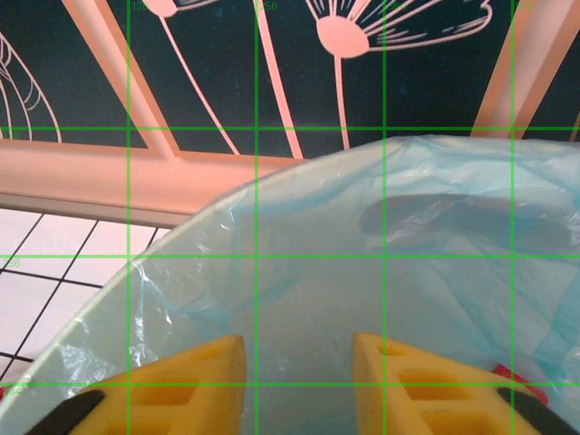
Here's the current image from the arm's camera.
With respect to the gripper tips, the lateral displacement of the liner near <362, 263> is 32 millimeters to the right.
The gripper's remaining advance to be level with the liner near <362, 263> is 74 millimeters.
